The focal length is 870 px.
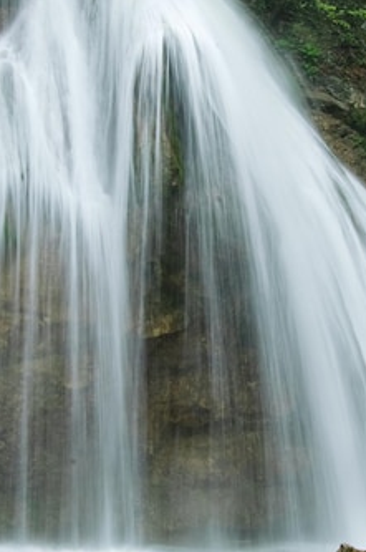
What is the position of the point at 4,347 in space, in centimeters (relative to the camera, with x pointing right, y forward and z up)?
(-195, 960, -77)

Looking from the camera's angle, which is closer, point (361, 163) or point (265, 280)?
point (265, 280)

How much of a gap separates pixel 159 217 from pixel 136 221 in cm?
28

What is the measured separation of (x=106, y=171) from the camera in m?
10.7

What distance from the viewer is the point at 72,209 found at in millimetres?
10253

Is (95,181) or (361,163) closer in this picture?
(95,181)

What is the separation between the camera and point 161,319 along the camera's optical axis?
10.1 meters

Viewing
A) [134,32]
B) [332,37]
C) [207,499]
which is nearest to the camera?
[207,499]

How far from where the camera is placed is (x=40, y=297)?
979cm

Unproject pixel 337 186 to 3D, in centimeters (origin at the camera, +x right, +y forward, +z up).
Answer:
(219, 1235, 127)

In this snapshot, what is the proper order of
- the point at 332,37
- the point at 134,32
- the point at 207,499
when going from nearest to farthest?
the point at 207,499 < the point at 134,32 < the point at 332,37

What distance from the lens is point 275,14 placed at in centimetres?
1604

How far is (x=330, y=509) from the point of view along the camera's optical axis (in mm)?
9769

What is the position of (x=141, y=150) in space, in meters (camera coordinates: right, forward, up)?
(-0.51, 10.67, 1.54)

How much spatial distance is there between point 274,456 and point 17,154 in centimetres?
465

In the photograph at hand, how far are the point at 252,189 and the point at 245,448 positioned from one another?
10.6 feet

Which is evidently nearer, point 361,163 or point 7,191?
point 7,191

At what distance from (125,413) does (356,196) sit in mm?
5060

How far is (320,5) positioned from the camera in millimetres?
15632

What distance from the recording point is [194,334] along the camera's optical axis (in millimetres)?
10220

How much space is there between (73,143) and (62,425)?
351 cm

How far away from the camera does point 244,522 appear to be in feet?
32.3

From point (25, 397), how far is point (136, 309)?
61.5 inches
